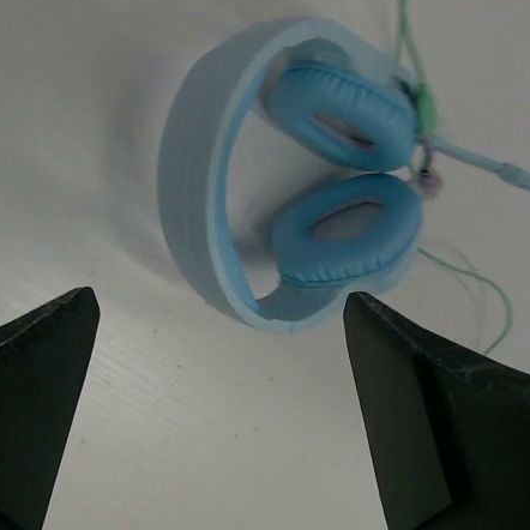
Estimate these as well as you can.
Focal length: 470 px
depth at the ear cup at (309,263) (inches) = 10.7
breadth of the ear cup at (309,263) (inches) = 3.7
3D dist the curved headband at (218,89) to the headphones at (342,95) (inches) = 3.5
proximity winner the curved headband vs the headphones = curved headband
